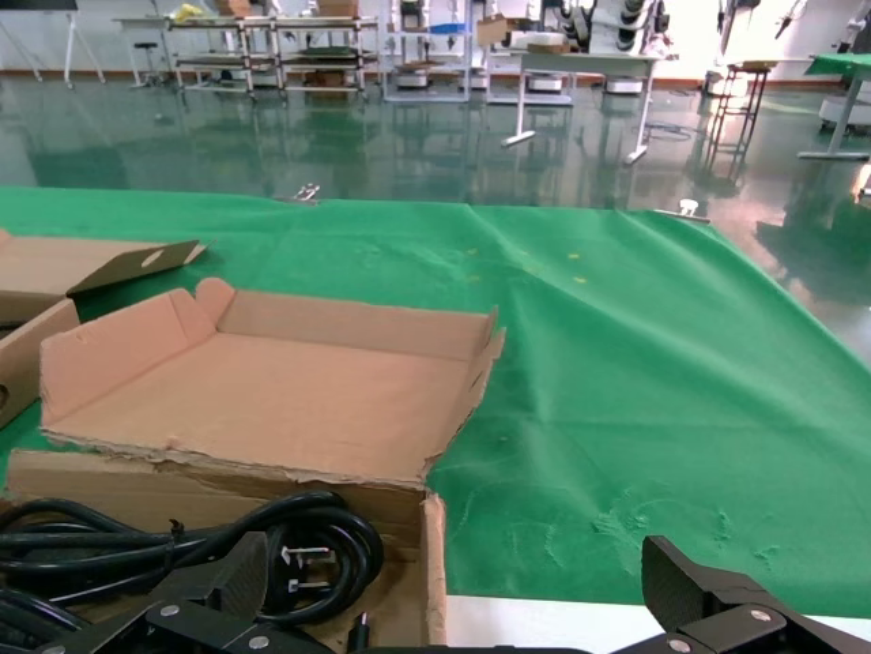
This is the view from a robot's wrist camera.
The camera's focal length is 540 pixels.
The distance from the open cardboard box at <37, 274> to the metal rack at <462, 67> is 190 inches.
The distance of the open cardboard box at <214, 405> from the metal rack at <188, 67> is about 233 inches.
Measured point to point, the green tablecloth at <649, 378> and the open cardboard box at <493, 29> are 131 inches apart.
